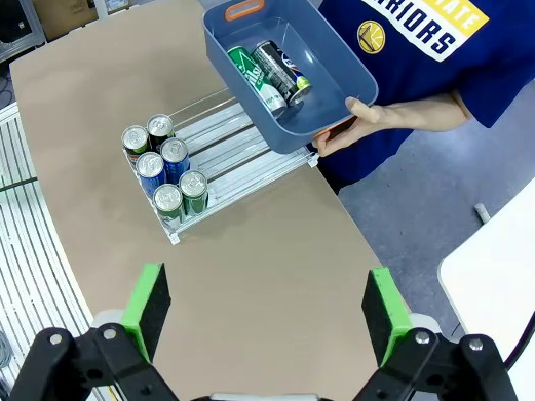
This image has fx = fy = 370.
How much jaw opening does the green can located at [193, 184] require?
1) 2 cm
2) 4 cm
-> 2
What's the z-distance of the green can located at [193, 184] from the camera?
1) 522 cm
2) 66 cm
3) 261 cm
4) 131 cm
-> 2
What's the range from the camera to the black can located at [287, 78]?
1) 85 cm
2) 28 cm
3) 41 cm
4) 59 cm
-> 4
